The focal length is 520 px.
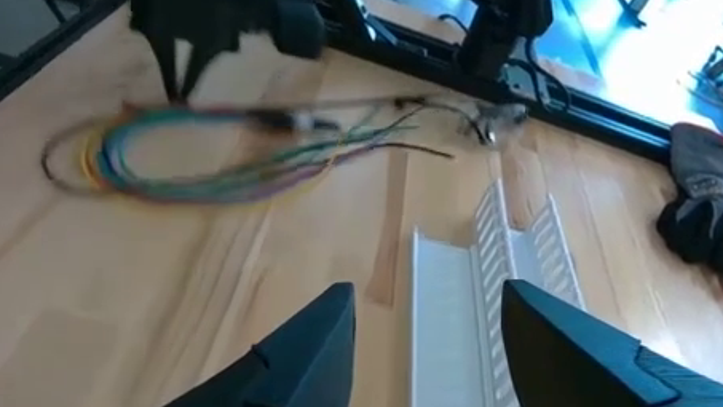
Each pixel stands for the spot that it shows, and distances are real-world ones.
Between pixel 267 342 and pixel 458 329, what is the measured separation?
0.905 feet

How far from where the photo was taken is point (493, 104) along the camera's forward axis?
54.8 cm

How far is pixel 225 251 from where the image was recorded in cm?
33.9

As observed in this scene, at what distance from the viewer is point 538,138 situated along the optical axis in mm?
535

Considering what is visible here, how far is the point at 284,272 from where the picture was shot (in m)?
0.339

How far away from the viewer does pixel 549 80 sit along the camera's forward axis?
579 millimetres

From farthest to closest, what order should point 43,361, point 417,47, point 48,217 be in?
point 417,47 → point 48,217 → point 43,361

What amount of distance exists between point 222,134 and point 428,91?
0.230 m

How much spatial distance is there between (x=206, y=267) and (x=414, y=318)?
0.135 m

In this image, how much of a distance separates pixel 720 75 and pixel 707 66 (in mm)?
160

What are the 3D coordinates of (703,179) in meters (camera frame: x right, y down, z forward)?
(0.361, -0.026, 0.516)

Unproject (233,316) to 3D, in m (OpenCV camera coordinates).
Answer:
(-0.075, 0.067, 0.309)

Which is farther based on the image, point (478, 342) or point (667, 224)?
point (667, 224)

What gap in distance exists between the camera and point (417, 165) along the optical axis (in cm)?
44.9

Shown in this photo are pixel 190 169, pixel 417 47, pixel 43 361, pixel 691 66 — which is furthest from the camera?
pixel 691 66

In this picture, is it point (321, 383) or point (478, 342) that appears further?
point (478, 342)

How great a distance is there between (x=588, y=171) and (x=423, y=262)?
0.252 metres

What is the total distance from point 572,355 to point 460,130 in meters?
0.449

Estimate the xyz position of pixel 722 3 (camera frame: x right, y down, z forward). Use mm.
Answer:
(2453, -1359, 3314)

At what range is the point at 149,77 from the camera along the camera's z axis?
44.1 cm

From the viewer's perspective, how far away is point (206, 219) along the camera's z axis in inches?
13.94

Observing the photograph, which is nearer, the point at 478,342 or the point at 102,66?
the point at 478,342

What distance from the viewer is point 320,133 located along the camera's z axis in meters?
0.447
